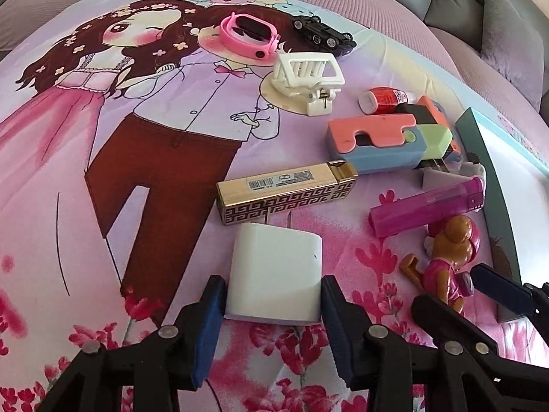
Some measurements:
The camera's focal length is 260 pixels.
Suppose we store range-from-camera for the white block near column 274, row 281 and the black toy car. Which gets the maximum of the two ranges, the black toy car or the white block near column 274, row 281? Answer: the black toy car
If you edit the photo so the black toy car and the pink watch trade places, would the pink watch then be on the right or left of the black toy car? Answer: right
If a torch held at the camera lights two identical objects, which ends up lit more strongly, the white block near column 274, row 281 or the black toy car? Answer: the white block
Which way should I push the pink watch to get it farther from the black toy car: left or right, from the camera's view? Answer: left
